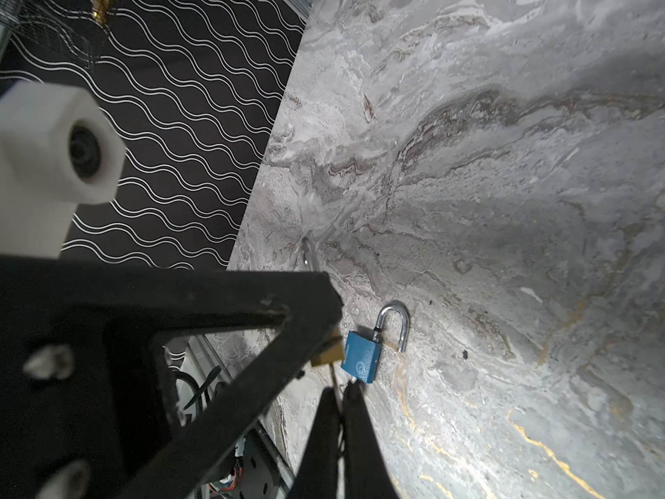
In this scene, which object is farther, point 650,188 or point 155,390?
point 650,188

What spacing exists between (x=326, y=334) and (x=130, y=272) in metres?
0.051

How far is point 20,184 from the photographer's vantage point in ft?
0.300

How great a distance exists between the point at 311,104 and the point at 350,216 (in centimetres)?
25.9

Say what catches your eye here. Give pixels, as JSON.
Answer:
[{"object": "thin key", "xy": [333, 377]}]

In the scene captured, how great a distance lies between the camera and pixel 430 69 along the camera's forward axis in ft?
0.984

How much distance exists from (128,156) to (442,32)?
0.530 metres

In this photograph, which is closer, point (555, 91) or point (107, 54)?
point (555, 91)

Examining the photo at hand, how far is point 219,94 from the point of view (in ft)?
1.898

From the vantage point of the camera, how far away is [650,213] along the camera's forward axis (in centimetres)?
15.2

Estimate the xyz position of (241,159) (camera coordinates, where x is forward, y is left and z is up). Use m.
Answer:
(0.626, 0.203, 0.190)

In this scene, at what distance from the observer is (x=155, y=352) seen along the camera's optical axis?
9.0cm

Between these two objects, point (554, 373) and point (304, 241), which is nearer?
point (554, 373)

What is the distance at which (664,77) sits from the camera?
0.160m

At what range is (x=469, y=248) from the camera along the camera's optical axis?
0.733ft

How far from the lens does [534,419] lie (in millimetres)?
170

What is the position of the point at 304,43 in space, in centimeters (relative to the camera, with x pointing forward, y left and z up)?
(57.5, 5.7, 40.3)

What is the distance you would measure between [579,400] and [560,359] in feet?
0.068
